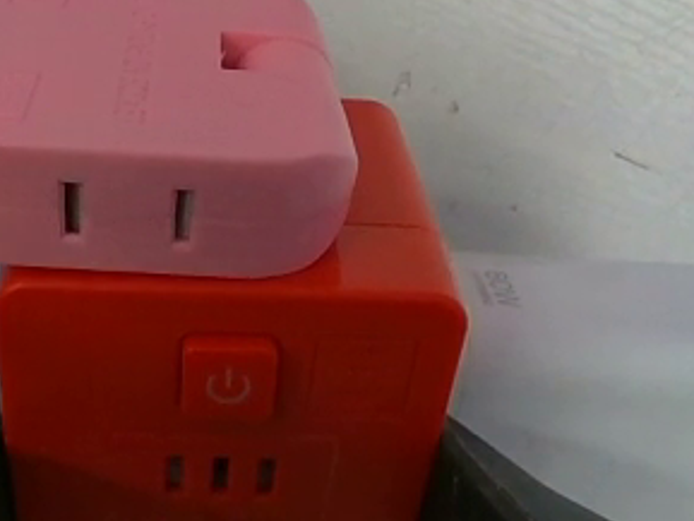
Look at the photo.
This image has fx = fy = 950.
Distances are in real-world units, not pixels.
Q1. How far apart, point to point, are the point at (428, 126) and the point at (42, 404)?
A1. approximately 6 inches

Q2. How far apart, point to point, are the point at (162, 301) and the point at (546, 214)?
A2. approximately 7 inches

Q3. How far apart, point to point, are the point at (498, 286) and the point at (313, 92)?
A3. approximately 2 inches

